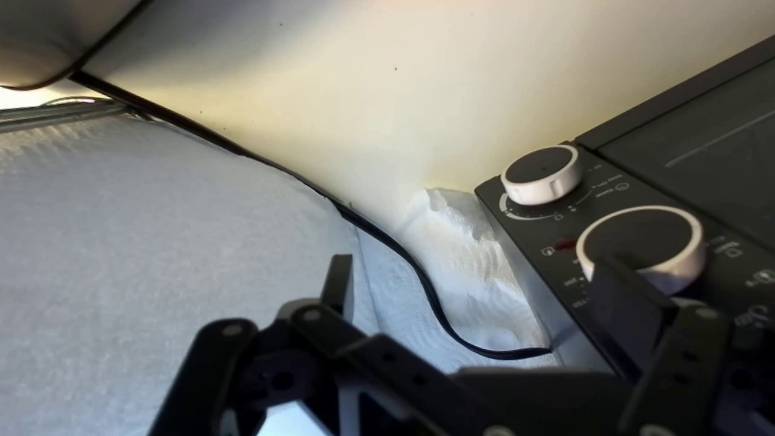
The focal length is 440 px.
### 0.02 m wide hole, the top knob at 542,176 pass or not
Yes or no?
no

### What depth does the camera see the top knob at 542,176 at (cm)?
About 22.9 cm.

